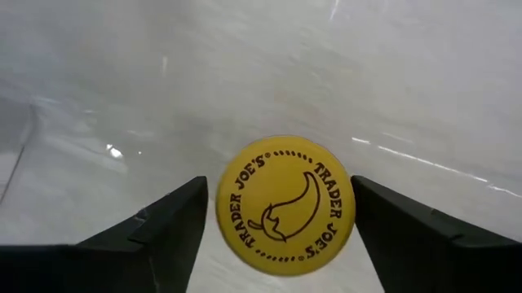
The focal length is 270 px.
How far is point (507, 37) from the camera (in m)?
0.186
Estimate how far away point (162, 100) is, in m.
0.222
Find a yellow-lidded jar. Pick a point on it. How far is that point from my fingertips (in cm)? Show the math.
Where the fingertips would meet: at (285, 191), depth ≈ 10.9 cm
Yellow-lidded jar: at (284, 206), depth ≈ 9.2 cm
Forward = object depth - fingertip depth = 9.2 - 10.9 = -1.7 cm
Right of the fingertips ≈ -0.2 cm
Down from the fingertips ≈ 0.2 cm
Straight-line distance = √(forward² + right² + down²) = √((-1.7)² + (-0.2)² + 0.2²) = 1.7 cm
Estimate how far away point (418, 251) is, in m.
0.068
